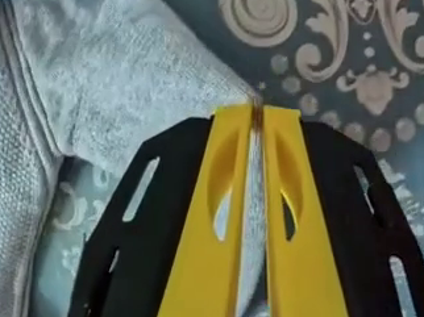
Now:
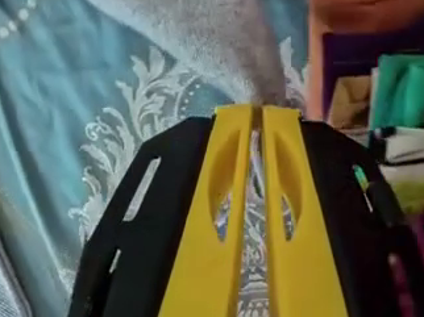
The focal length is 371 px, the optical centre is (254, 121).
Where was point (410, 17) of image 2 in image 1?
out of view
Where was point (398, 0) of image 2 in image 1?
out of view
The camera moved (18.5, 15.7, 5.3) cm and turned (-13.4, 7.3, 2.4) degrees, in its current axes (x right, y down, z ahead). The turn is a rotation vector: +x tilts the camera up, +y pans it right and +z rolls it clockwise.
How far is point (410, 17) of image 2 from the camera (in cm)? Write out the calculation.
Same point in image 1: out of view, so can't triangulate
Depth by eye ≈ 38.1 cm
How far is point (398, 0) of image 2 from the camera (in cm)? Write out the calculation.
Same point in image 1: out of view, so can't triangulate
Depth by eye ≈ 37.3 cm
